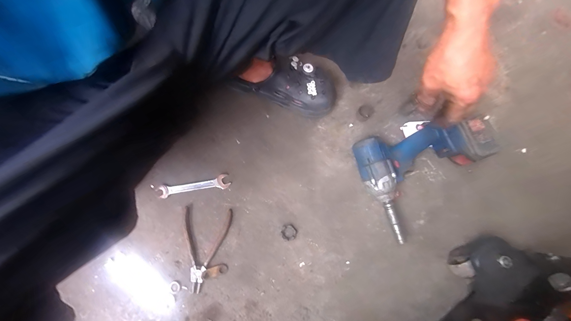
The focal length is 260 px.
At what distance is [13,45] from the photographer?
182mm

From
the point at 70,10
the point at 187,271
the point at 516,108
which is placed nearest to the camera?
the point at 70,10

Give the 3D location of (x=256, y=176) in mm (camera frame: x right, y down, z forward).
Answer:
(-59, 33, 529)

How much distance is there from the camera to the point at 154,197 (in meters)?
0.520

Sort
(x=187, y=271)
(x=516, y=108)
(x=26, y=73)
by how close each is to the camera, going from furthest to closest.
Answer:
1. (x=516, y=108)
2. (x=187, y=271)
3. (x=26, y=73)

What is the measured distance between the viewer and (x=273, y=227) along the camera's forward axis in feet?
1.674

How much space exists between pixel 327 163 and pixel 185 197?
293 mm

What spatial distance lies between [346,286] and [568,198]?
0.469 meters

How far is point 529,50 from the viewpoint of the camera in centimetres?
58.1

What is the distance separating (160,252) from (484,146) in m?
0.623

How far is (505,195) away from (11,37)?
736mm

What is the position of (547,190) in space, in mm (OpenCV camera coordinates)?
(521, 60, 516)

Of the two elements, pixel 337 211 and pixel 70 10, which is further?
pixel 337 211

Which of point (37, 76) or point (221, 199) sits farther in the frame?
point (221, 199)

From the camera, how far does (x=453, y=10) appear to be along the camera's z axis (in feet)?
0.855

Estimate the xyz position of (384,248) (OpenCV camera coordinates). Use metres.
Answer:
(0.189, 0.168, 0.499)

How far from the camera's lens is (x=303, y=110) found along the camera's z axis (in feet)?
1.711

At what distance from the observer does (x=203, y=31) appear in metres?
0.250

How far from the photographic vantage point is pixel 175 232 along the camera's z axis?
507mm

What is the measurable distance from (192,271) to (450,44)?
527mm

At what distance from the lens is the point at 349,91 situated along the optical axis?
54.8cm
